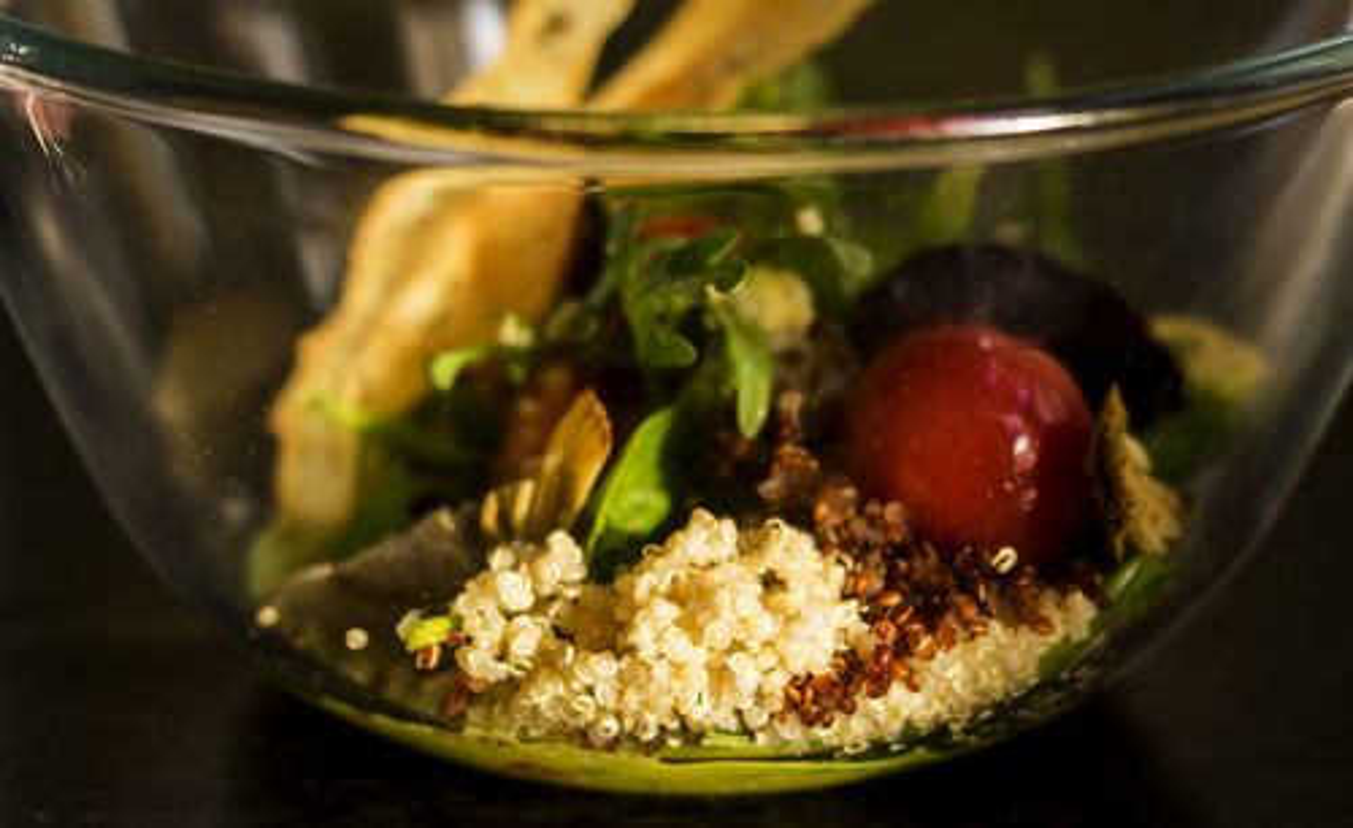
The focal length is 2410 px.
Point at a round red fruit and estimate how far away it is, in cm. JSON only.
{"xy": [975, 439], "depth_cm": 22.9}
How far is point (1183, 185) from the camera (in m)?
0.226
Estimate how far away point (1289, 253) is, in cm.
23.8
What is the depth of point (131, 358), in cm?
25.4
